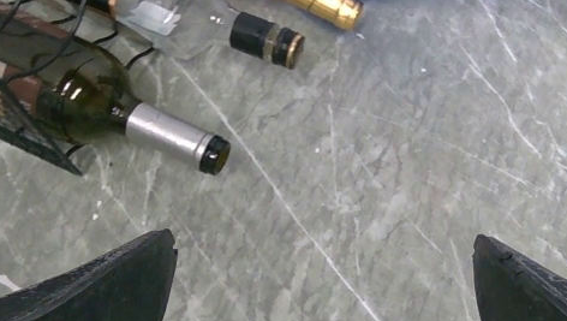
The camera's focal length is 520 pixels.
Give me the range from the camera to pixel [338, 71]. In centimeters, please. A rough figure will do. 47
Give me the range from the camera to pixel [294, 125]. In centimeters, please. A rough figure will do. 45
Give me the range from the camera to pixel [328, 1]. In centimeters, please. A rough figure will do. 45
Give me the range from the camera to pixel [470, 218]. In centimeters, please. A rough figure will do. 42
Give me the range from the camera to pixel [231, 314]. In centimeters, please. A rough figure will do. 38
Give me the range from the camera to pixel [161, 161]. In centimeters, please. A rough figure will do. 43
